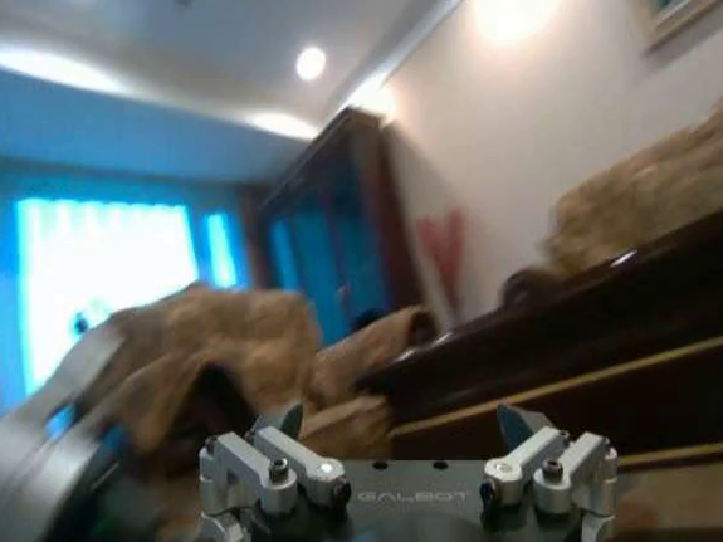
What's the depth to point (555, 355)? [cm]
58.9 cm or so.
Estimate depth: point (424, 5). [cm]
315.9 cm or so.
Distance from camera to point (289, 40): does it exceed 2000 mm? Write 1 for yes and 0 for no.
1
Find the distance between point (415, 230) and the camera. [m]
About 3.300 m from the camera.
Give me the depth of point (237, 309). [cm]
It's roughly 186.6 cm from the lens.
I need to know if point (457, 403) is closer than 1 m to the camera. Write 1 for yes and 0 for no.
1
